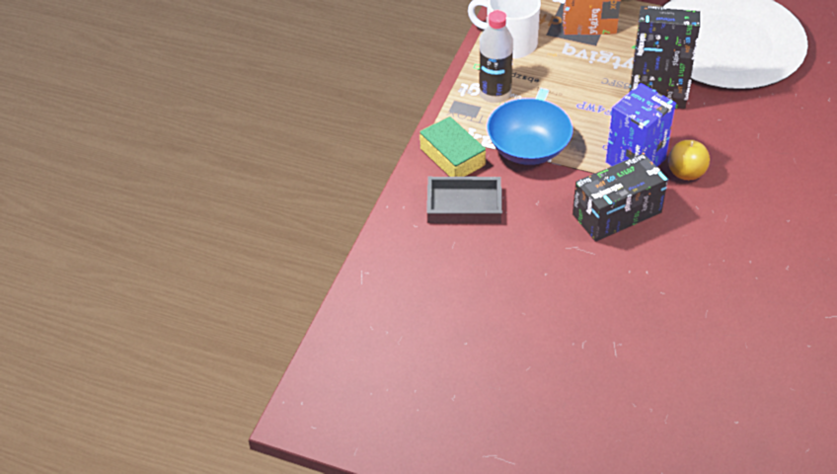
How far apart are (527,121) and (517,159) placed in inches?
4.44

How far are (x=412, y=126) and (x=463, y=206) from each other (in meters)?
1.494

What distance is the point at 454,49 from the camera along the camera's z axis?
12.055 ft

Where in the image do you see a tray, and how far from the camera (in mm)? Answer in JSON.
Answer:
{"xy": [464, 199], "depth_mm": 2012}

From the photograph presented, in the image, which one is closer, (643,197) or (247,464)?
(643,197)

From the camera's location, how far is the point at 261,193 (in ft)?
10.905

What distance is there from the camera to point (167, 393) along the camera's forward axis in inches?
115.07

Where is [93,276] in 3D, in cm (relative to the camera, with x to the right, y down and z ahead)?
(-78.9, 9.5, 315.3)

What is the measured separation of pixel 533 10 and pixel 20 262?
158.1cm

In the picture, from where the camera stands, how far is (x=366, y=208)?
3281 mm

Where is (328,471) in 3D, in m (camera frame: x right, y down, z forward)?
(-0.120, 0.310, 1.720)

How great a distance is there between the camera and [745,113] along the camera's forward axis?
2131mm

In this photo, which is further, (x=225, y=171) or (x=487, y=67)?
(x=225, y=171)

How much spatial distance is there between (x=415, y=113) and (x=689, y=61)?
1.515 m

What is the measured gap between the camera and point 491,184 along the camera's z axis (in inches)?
79.41

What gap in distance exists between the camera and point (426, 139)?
2.050 metres

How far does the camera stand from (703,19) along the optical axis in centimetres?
227.8

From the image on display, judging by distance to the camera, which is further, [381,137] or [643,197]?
[381,137]
